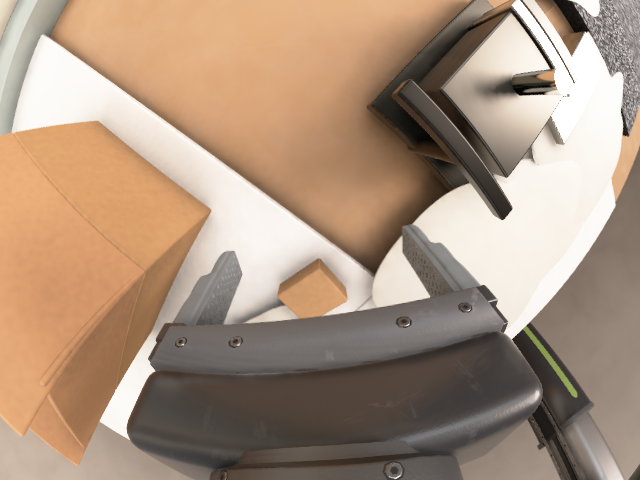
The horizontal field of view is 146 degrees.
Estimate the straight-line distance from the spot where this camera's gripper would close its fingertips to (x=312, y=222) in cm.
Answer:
5.2

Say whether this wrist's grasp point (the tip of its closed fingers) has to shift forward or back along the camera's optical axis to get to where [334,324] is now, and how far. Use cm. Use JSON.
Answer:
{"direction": "back", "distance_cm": 9.2}

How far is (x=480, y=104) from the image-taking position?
103 mm

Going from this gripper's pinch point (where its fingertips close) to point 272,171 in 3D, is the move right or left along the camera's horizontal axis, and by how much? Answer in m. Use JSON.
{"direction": "left", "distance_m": 0.037}

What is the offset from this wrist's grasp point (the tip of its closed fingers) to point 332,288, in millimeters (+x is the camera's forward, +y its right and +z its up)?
(33, 10, -31)

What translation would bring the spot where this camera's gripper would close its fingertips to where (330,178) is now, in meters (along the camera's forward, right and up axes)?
(0.031, 0.009, 0.056)

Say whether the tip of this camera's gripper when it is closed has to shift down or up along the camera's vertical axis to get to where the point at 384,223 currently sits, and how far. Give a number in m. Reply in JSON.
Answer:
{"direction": "up", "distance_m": 0.022}

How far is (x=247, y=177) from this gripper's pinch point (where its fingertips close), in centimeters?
8.7

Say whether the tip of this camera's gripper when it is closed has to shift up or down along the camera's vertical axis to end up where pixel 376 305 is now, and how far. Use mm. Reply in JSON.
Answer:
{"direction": "down", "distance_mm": 50}

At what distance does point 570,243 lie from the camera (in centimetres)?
19.3

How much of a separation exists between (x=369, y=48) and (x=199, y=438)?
0.231 m

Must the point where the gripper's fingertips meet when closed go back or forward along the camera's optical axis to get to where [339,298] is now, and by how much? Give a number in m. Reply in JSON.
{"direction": "forward", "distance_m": 0.037}

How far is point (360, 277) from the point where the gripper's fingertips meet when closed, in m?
0.067

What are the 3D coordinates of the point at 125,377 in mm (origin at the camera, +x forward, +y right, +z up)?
(299, -338, -239)

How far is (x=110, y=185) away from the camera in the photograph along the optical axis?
0.384 ft

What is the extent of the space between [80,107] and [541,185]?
445mm

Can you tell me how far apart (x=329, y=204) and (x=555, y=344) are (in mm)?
1861

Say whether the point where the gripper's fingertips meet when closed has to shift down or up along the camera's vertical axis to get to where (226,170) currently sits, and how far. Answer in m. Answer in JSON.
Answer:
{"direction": "up", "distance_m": 0.059}

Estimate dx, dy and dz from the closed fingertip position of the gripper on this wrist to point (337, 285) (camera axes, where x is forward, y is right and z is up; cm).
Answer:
(3.7, 1.4, -2.9)

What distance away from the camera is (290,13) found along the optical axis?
13.8cm
